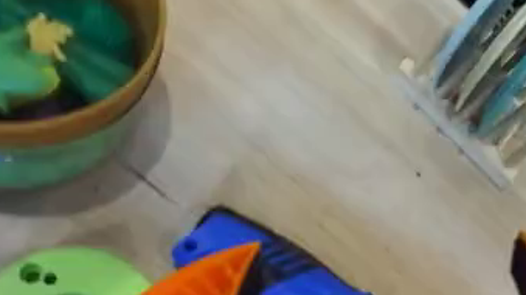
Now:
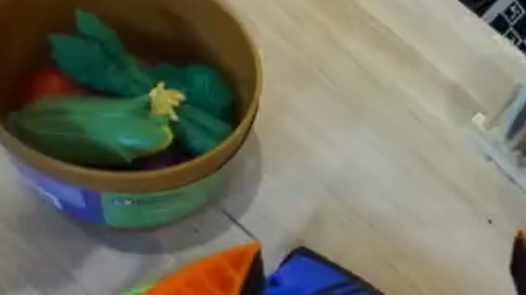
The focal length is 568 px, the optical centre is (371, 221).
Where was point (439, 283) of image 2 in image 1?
[368, 239]
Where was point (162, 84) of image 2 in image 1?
[42, 16]
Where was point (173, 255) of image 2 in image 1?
[70, 218]
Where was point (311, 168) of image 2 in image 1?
[227, 117]
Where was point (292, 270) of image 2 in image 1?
[211, 232]
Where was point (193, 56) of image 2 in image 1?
out of view
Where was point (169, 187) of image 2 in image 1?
[59, 140]
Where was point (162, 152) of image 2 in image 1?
[47, 99]
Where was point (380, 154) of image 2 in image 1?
[303, 102]
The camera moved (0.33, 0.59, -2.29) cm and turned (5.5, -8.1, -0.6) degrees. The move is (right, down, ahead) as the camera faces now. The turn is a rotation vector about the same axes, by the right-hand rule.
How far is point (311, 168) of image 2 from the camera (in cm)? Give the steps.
Match in image 1: (227, 117)
Lens distortion: small
With the camera's turn undone = (227, 117) rotated by (-5.5, 8.1, 0.6) degrees = (312, 173)
Disparity in y = 173 - 168 = 5 px, too small to triangulate
Depth by eye ~ 41.4 cm
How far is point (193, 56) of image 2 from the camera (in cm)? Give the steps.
Match in image 1: out of view, so can't triangulate
Depth by eye ~ 36.2 cm
